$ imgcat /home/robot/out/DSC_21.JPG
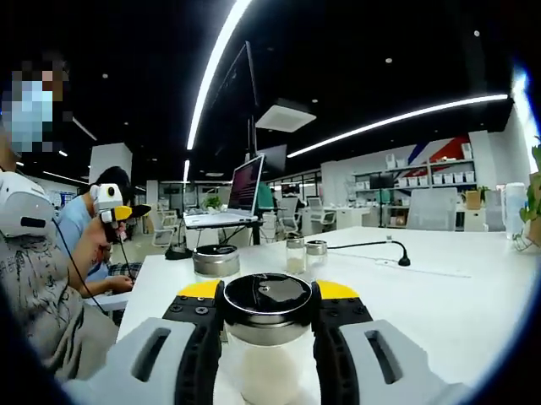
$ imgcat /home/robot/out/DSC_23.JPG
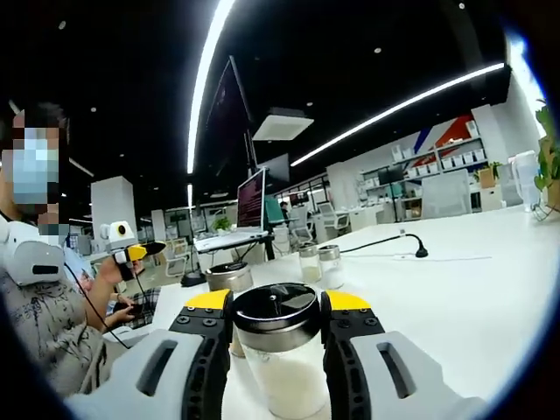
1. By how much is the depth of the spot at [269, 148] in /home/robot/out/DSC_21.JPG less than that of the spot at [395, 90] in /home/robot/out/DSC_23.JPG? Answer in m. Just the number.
0.38
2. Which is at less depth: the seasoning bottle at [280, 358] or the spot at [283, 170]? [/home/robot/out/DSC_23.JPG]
seasoning bottle at [280, 358]
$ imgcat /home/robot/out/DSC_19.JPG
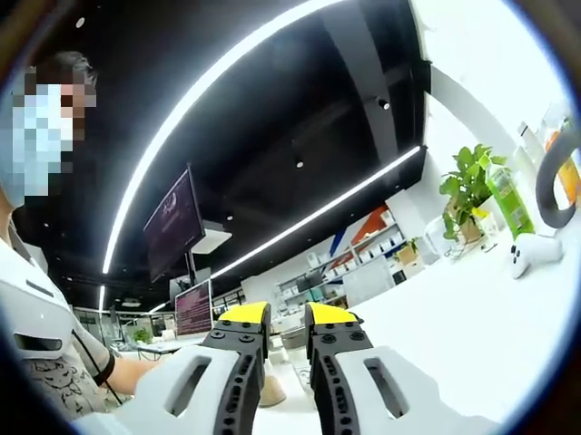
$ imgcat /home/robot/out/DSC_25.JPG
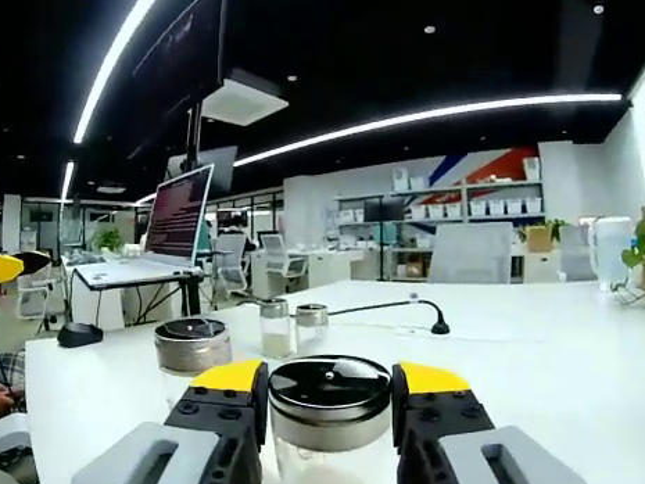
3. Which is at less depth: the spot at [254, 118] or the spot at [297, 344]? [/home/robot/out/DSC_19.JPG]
spot at [297, 344]
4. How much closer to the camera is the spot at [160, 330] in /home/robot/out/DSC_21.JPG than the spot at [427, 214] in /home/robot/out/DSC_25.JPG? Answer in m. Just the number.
5.02
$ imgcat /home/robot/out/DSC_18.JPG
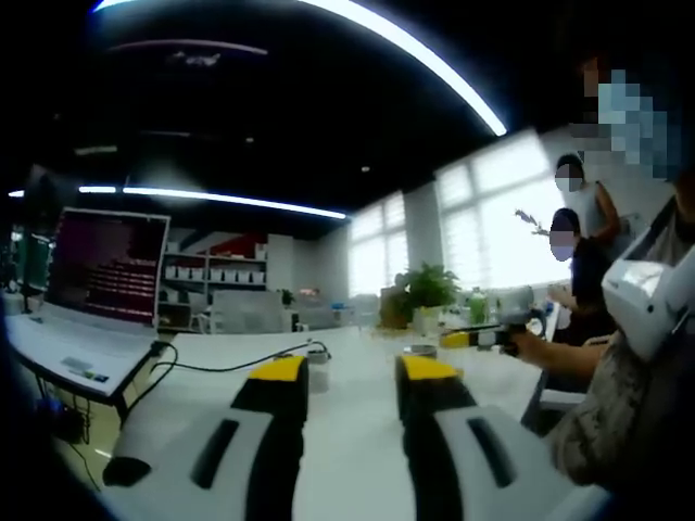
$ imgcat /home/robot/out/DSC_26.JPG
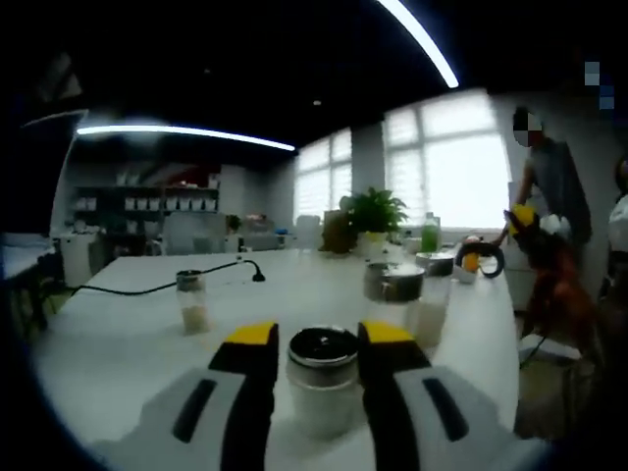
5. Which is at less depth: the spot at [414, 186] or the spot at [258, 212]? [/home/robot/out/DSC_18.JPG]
spot at [414, 186]
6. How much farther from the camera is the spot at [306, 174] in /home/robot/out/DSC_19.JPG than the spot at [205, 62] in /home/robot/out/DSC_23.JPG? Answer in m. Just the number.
1.99
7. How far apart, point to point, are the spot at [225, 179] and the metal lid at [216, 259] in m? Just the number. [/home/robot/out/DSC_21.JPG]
5.36
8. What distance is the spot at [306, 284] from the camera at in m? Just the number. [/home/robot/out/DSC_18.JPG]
5.51
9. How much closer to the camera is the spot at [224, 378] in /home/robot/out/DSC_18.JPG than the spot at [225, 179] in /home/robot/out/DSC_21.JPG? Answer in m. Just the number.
4.89
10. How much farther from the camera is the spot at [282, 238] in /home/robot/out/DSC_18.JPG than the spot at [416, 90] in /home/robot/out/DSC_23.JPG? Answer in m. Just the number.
3.22
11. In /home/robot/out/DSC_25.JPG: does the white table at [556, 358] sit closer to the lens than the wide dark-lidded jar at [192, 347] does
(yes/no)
no
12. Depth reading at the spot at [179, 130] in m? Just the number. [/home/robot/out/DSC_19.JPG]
1.86
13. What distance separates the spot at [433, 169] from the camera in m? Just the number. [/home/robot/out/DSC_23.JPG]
3.36
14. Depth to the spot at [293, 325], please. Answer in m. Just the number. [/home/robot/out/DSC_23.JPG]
0.08
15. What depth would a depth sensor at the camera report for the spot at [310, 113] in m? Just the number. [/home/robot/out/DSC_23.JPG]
3.32
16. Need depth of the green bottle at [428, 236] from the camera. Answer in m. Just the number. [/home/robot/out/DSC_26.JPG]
0.63
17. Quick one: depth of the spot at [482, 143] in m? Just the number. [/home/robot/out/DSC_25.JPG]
4.58
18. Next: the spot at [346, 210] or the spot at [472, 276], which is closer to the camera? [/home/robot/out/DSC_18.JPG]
spot at [472, 276]
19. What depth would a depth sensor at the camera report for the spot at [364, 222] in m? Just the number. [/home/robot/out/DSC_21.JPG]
3.40
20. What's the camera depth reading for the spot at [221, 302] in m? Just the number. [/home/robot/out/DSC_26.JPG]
0.36
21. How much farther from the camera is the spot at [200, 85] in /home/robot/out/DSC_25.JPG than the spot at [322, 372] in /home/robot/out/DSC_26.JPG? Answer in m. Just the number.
0.44
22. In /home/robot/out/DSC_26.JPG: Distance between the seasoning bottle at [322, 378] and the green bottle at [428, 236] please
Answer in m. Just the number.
0.66
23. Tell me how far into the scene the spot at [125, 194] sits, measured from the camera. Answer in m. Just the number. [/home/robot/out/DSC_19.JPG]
1.71
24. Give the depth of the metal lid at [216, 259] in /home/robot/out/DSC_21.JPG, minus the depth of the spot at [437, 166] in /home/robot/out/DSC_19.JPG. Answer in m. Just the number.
-3.13
